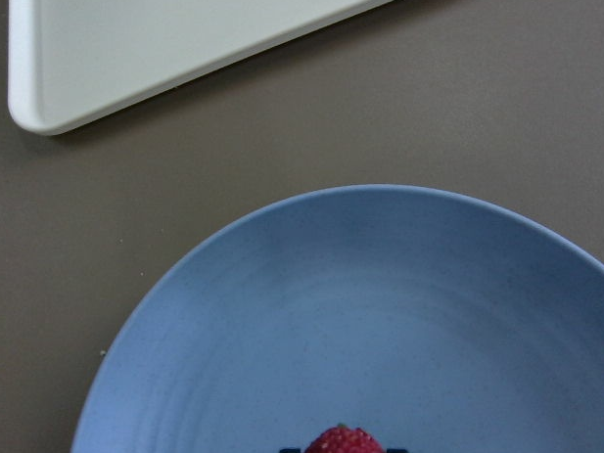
Relative to the camera, the spot at (487, 207) sits at a depth of 16.6 cm.
As for the spot at (488, 330) and the spot at (104, 145), the farther away is the spot at (104, 145).
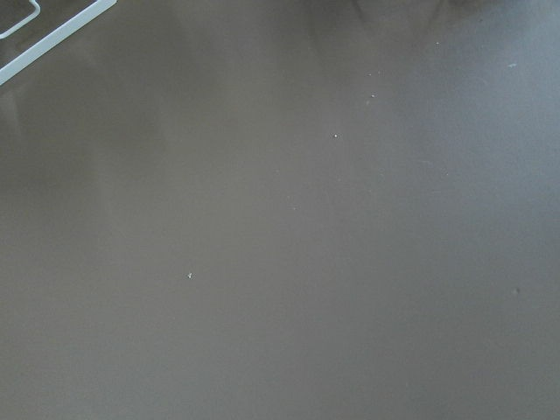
Relative to the camera, the spot at (199, 53) sits at a depth of 34.9 cm.
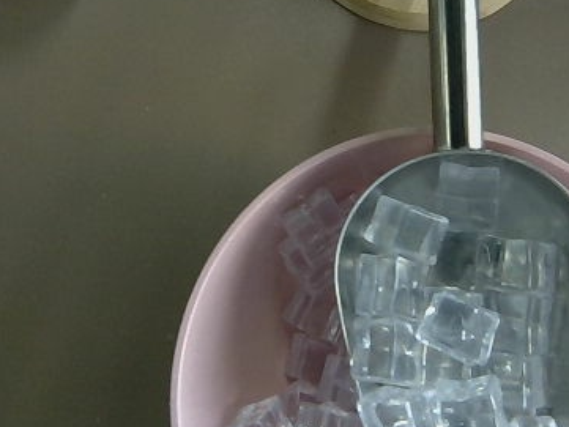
Relative to the camera, the spot at (259, 339) sits at a depth of 33.3 cm.
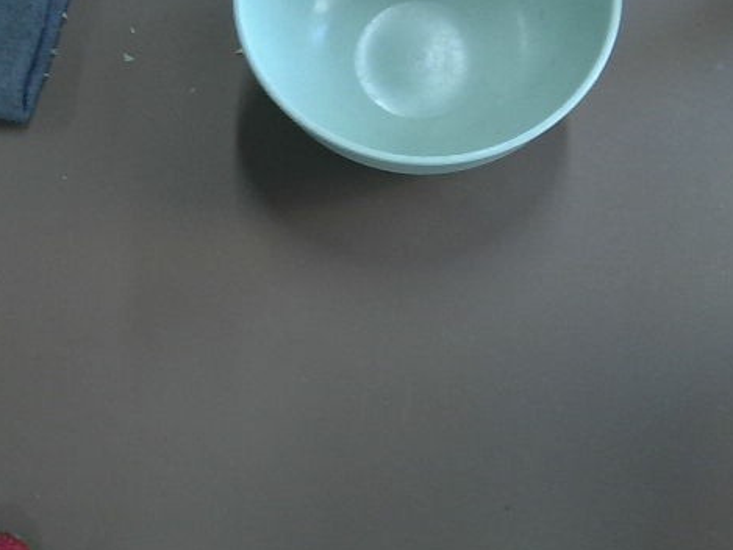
Relative to the camera, the spot at (408, 236) sits at a depth of 28.9 cm.
